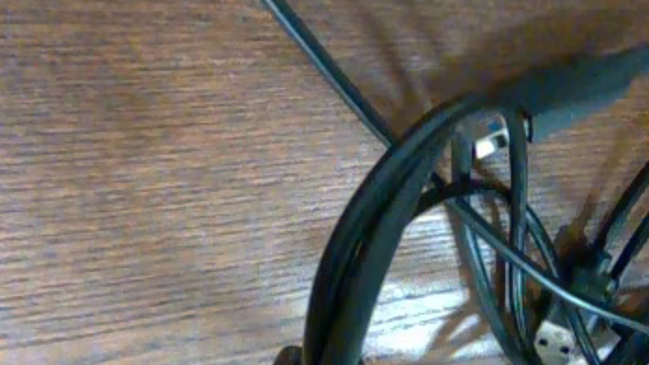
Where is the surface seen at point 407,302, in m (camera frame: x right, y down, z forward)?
(0.020, 0.029, 0.149)

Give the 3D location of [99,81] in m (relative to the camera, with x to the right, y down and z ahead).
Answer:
(-0.041, -0.019, 0.112)

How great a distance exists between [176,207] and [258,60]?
0.034 meters

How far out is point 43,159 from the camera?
0.374ft

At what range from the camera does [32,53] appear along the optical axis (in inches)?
4.21

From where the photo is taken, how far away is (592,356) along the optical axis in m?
0.163

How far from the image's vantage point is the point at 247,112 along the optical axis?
0.122 m

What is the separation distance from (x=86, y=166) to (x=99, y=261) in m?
0.021

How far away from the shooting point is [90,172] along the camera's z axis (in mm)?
117

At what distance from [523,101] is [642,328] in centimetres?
7.7

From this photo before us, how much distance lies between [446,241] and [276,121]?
0.171 ft

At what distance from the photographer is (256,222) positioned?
5.15 inches

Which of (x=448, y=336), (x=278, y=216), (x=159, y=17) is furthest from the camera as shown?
(x=448, y=336)

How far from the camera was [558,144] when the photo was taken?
14.6 cm

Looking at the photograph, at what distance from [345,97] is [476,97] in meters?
0.027

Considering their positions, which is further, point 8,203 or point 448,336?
point 448,336

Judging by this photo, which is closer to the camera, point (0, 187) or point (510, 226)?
point (0, 187)

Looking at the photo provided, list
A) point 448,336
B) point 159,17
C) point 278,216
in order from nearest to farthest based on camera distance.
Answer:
1. point 159,17
2. point 278,216
3. point 448,336

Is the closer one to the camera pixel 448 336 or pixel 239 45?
pixel 239 45

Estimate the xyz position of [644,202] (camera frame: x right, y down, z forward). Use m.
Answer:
(0.085, 0.005, 0.160)

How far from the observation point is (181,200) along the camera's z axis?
124mm

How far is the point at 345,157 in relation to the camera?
131 mm

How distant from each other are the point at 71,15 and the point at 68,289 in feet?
0.180
